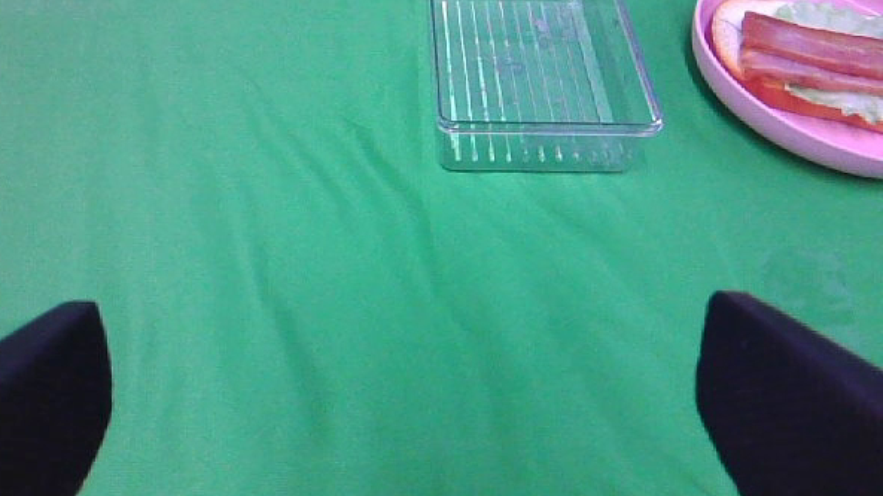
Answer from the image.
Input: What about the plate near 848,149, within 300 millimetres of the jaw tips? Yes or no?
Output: No.
